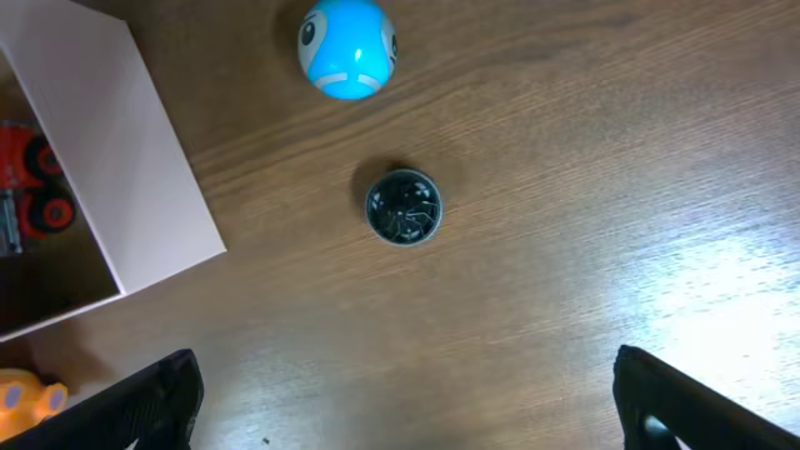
Turn this photo 90° to the right: does the blue rounded toy @ (345, 39) end up below or above the orange toy @ (31, 400)?
below
Suppose the robot picks up the blue rounded toy @ (345, 39), then the orange toy @ (31, 400). Which way does its hand move between the picks, left or right?
left
If the two were slid sideways, each keeping its distance from the camera, until they overlapped in the picture, which of the orange toy @ (31, 400) or the blue rounded toy @ (345, 39) would be on top?
the blue rounded toy
